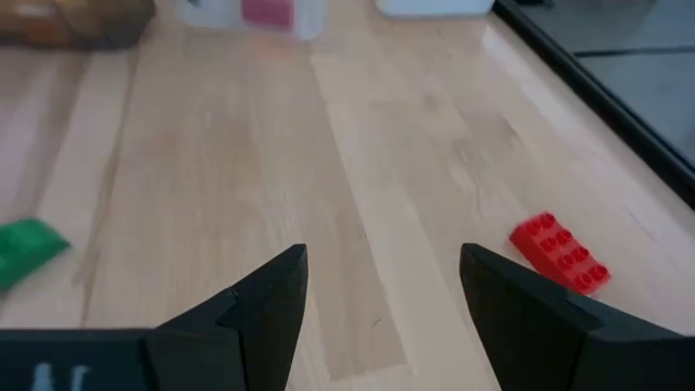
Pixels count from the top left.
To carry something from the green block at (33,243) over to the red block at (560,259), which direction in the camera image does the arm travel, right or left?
right
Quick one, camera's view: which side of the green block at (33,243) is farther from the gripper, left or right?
left
